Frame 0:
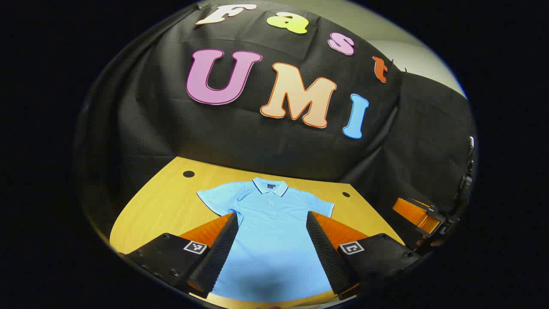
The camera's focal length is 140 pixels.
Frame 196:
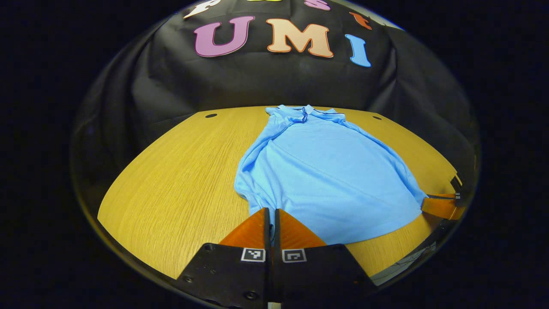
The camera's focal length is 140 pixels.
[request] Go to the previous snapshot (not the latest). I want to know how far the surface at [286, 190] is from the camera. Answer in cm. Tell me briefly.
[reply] Somewhere near 58.5 cm.
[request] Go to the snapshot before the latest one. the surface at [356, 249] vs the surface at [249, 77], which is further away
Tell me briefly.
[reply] The surface at [249, 77] is more distant.
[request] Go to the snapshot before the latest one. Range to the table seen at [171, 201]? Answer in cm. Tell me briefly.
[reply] Depth: 33.5 cm.
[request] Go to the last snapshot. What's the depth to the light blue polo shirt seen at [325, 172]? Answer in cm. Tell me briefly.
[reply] About 21.5 cm.
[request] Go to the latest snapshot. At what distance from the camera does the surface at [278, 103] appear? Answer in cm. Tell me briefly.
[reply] 63.7 cm, roughly.
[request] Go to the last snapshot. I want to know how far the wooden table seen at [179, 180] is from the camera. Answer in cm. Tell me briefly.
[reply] The wooden table seen at [179, 180] sits about 19.4 cm away.
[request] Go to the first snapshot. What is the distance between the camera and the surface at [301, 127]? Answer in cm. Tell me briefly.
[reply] 60.2 cm from the camera.
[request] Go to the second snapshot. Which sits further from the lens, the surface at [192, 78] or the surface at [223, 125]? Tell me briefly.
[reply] I'd go with the surface at [192, 78].
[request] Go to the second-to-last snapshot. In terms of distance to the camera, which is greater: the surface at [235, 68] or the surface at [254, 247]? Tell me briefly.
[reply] Probably the surface at [235, 68].
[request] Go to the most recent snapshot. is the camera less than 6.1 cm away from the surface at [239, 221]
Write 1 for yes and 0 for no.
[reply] 0
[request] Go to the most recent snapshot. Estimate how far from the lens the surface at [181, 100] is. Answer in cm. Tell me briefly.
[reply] 55.2 cm or so.
